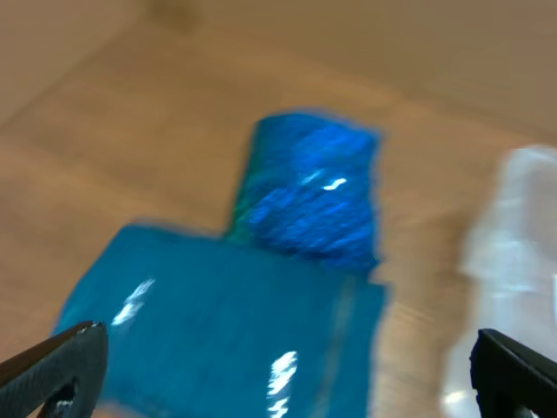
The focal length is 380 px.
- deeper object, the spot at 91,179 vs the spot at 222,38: The spot at 222,38.
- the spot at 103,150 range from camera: 528 millimeters.
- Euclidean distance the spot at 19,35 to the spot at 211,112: 292 millimeters.
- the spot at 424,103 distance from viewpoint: 618 millimeters.
